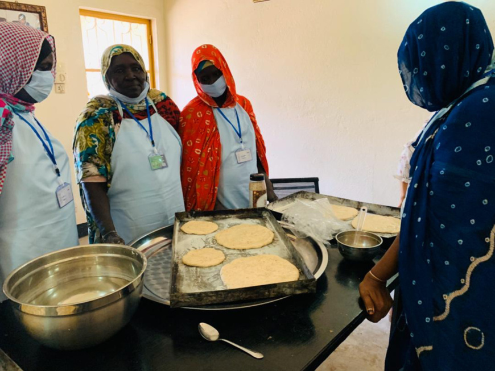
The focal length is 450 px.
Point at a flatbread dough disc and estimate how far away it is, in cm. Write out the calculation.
Location: (258, 271)
Edges: (220, 274), (298, 269)
Size in the image = √((298 − 220)² + (274 − 269)²) = 78 px
Physical size ≈ 23.8 cm
Distance from the camera = focal length × physical size / size in the image = 450 × 23.8 / 78 = 137.3 cm
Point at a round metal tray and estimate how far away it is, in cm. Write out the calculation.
Location: (163, 264)
Edges: (146, 269), (327, 262)
Size in the image = √((327 − 146)² + (269 − 262)²) = 181 px
Physical size ≈ 61.3 cm
Distance from the camera = focal length × physical size / size in the image = 450 × 61.3 / 181 = 152.4 cm
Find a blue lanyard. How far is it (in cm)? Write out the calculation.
Location: (43, 141)
Edges: (17, 112), (60, 175)
Size in the image = √((60 − 17)² + (175 − 112)²) = 76 px
Physical size ≈ 27.2 cm
Distance from the camera = focal length × physical size / size in the image = 450 × 27.2 / 76 = 161.1 cm
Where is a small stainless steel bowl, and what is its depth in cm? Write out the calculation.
Location: (359, 245)
Edges: (337, 242), (379, 247)
Size in the image = √((379 − 337)² + (247 − 242)²) = 42 px
Physical size ≈ 14.7 cm
Distance from the camera = focal length × physical size / size in the image = 450 × 14.7 / 42 = 157.5 cm
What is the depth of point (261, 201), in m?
1.827
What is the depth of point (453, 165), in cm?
108.4
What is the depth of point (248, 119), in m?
2.240
